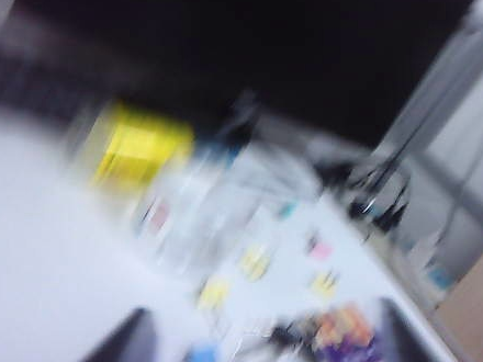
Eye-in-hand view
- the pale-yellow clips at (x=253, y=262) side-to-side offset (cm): 5.8 left
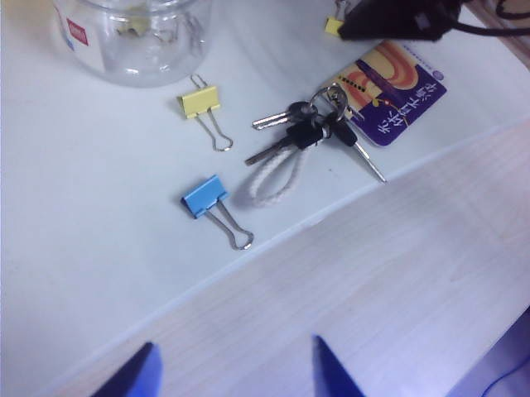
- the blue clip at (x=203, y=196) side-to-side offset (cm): 3.3 left
